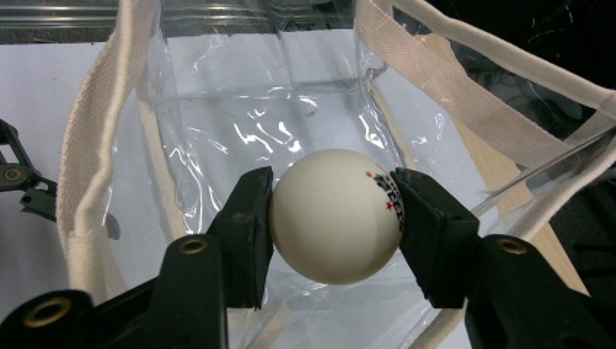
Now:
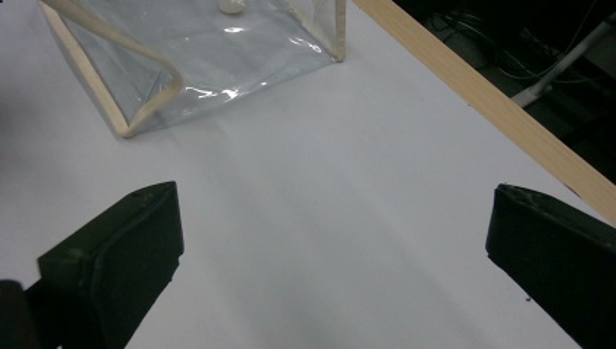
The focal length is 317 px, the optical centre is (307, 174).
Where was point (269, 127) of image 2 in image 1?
[355, 334]
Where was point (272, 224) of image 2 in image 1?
out of view
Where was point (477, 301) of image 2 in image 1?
out of view
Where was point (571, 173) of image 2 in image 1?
out of view
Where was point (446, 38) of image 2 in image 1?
[510, 97]
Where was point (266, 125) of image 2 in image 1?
[352, 331]
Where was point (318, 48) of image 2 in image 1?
hidden
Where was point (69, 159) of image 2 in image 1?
out of view
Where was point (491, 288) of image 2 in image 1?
out of view
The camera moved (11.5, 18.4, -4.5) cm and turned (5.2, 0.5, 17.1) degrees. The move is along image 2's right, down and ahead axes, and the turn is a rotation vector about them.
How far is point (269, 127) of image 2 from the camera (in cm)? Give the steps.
Match in image 1: (355, 334)
Lens distortion: small
With the camera's turn undone = (355, 334) rotated by (-5.2, -0.5, -17.1) degrees = (406, 349)
Shift in y = 349 - 127 = 222 px
Pixels from centre = 349 - 174 = 175 px
Depth = (focal length * move down - pixels from centre * move ahead) / shift = (317 * 18.4 - 175 * (-4.5)) / 222 = (5832.8 - (-787.5)) / 222 = 6620.3 / 222 = 29.8 cm
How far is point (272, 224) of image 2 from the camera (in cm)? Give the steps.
Match in image 1: out of view, so can't triangulate
Depth by eye: about 24.9 cm
